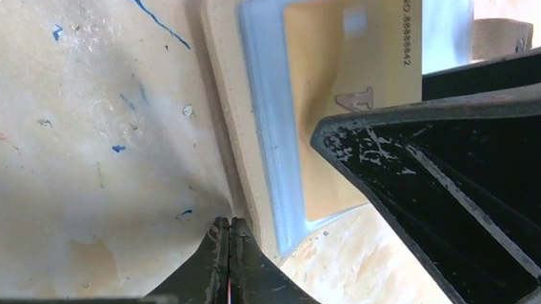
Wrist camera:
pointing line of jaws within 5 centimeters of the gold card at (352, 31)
no
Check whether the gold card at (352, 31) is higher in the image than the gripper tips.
yes
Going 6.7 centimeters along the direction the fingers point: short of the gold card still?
no
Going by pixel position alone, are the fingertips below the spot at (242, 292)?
no
